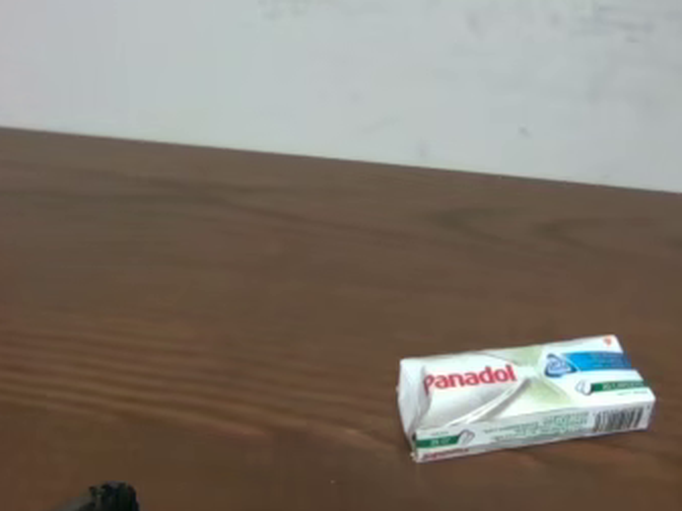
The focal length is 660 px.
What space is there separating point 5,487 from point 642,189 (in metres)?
0.520

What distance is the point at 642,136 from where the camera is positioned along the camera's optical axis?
54.6 centimetres

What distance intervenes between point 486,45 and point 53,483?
43.8 cm

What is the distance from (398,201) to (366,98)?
0.345ft

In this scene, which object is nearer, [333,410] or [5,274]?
[333,410]

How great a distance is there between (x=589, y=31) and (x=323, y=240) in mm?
274

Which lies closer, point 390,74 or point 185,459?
point 185,459

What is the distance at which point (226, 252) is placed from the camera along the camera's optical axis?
0.482 metres

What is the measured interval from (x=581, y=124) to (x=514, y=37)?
0.095 m

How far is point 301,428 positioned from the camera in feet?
1.086

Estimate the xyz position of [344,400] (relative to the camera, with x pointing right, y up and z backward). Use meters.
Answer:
(0.002, -0.076, -0.347)

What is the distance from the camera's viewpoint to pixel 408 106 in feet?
1.915

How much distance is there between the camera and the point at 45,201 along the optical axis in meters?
0.553

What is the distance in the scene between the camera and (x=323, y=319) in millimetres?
411

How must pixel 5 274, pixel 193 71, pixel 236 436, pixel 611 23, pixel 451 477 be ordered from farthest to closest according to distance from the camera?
pixel 193 71 > pixel 611 23 > pixel 5 274 > pixel 236 436 > pixel 451 477

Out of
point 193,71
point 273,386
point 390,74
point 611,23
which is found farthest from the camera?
point 193,71

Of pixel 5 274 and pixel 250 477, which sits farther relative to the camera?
pixel 5 274

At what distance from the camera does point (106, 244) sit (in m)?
0.495

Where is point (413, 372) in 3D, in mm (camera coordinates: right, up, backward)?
(36, -58, -327)

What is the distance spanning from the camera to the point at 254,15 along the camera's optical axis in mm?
580

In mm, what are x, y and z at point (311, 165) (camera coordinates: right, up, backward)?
(-24, 82, -615)

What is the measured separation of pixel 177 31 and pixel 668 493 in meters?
0.528

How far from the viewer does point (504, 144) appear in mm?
579
